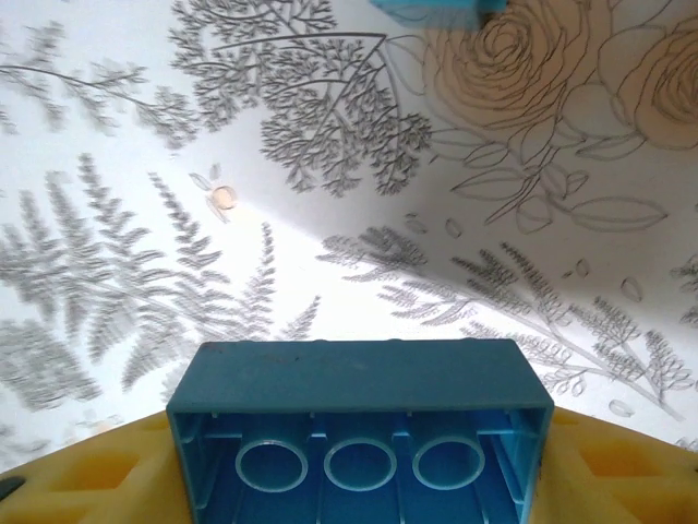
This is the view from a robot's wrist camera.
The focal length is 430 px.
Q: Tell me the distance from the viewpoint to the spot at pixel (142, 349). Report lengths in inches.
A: Roughly 6.8 inches from the viewpoint.
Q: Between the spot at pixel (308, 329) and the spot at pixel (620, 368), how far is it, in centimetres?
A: My estimate is 9.3 centimetres.
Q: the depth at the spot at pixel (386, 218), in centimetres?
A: 12.2 centimetres from the camera.
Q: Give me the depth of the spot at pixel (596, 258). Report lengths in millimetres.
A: It's about 109 millimetres away.
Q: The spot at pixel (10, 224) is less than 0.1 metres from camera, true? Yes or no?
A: no
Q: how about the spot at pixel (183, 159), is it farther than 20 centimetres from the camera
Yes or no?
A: no
